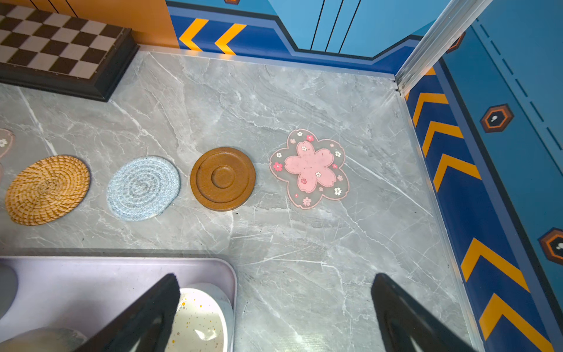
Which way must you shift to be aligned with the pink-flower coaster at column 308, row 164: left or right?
right
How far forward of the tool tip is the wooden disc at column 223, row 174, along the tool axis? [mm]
249
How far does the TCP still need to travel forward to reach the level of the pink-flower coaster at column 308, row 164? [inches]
11.2
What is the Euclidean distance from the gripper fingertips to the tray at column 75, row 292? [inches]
13.1
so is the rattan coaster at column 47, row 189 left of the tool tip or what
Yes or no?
yes
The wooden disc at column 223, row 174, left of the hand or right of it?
left
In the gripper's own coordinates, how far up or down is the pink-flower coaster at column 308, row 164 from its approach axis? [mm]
down: 70
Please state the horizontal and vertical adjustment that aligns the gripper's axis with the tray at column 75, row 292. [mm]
left: 269, then down: 165
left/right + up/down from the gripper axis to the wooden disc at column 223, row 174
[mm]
left: 94, then down: 72
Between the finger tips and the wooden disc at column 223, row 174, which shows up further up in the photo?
the wooden disc at column 223, row 174
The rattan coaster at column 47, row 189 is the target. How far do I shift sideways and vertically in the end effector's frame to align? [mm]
left: 358, then down: 73
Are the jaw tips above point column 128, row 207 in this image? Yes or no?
no
